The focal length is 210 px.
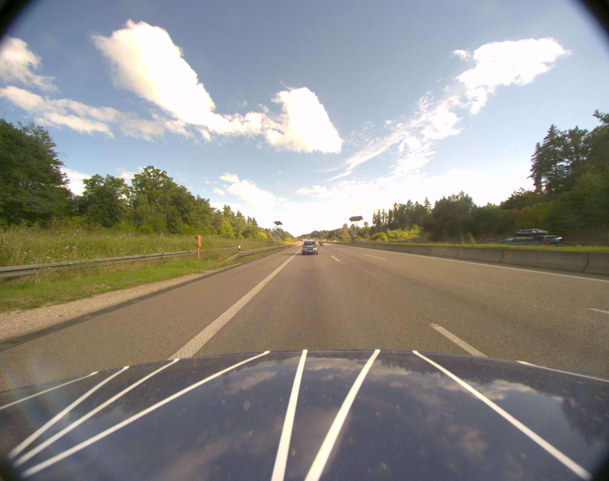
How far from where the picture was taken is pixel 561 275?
8.50 meters

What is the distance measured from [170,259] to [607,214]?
149ft

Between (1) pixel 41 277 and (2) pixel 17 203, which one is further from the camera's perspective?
(2) pixel 17 203

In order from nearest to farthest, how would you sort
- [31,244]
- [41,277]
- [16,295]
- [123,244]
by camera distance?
[16,295], [41,277], [31,244], [123,244]

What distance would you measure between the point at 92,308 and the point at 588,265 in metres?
16.6

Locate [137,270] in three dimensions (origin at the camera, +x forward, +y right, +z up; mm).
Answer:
(10177, -7988, -1322)

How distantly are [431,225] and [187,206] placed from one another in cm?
7150

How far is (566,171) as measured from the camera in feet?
212

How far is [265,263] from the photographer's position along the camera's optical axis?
16641 mm

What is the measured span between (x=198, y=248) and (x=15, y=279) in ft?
41.8

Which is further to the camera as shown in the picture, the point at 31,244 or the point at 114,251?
the point at 114,251

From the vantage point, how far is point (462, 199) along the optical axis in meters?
48.6

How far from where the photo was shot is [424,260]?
1500cm

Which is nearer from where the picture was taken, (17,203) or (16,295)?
(16,295)

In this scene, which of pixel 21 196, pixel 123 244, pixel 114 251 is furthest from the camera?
pixel 21 196

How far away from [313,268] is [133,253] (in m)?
12.3

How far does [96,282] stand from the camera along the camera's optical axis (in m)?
7.65

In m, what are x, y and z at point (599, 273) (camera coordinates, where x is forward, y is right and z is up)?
(7.72, 10.62, -1.11)

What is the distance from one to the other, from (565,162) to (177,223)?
117 m

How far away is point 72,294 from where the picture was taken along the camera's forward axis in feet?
20.9

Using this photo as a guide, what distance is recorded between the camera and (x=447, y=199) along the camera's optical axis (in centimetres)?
5017

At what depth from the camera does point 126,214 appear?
50.7 meters

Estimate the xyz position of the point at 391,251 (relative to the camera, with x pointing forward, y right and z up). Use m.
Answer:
(25.71, 10.32, -1.06)
